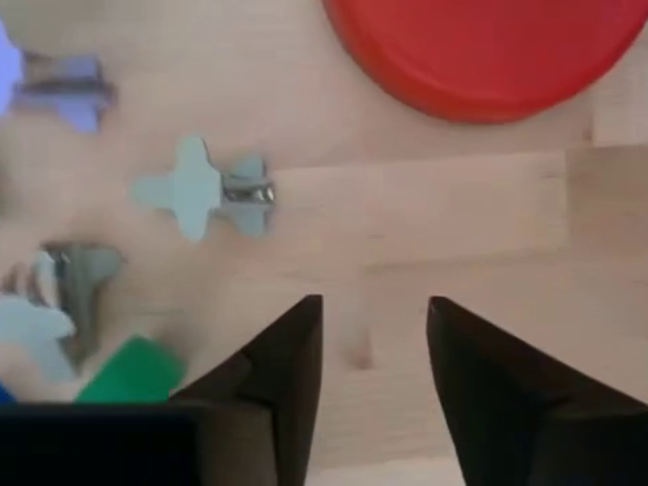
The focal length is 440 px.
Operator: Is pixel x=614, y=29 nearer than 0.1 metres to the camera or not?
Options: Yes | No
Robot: No
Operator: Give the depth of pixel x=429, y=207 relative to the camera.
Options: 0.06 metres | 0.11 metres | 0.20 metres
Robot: 0.20 metres
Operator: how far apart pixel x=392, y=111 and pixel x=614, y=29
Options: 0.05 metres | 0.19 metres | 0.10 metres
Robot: 0.10 metres
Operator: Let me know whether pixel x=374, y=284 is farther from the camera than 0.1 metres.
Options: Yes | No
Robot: Yes
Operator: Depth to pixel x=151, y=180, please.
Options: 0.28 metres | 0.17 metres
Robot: 0.17 metres
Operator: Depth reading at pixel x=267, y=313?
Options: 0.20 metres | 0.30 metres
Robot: 0.20 metres
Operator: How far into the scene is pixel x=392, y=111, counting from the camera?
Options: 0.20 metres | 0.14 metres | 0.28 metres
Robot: 0.20 metres
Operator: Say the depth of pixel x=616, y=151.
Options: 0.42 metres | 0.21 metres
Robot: 0.21 metres
